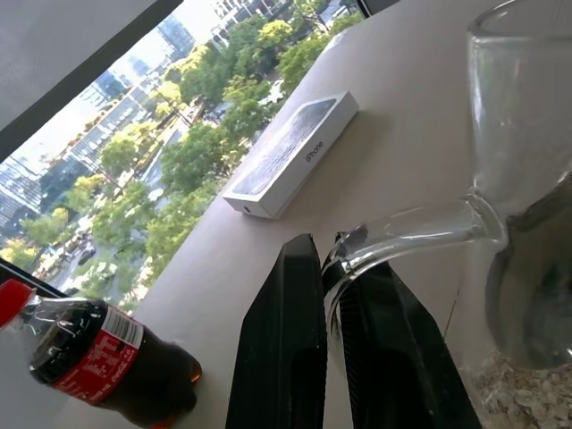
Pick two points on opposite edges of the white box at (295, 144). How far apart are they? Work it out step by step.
Actual span ≈ 16.4 cm
Edge pixels: (245, 213), (332, 95)
Span in the image = √((332 - 245)² + (213 - 95)²) = 147 px
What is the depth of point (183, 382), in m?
0.262
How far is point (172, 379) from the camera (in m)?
0.257
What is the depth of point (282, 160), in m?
0.372
